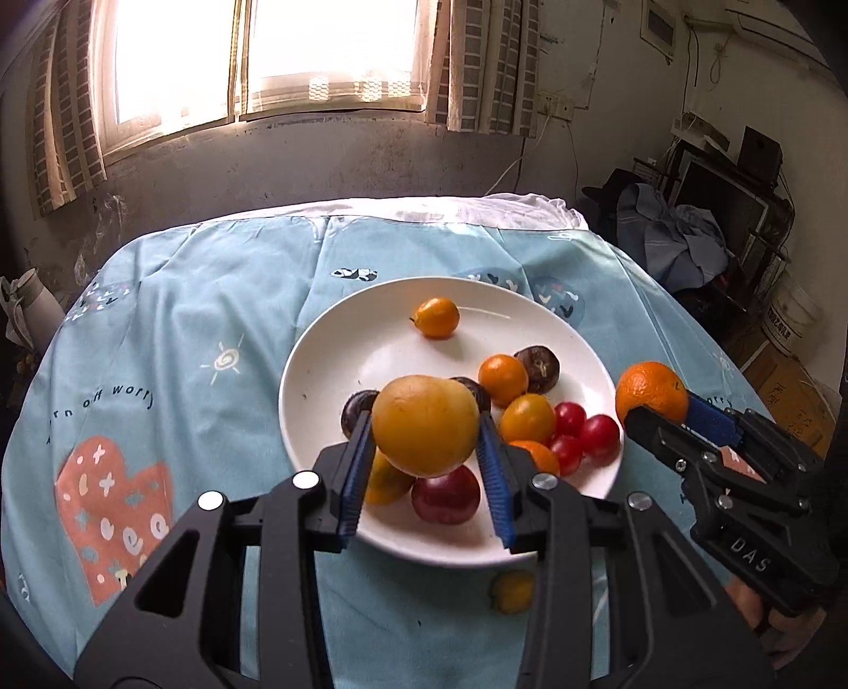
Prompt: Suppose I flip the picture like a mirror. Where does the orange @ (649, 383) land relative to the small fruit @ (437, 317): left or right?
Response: Left

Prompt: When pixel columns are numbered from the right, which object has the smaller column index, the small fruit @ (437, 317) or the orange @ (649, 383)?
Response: The orange

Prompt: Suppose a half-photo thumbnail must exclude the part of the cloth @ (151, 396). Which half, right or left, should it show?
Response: Right

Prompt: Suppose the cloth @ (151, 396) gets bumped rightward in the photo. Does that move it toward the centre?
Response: Yes

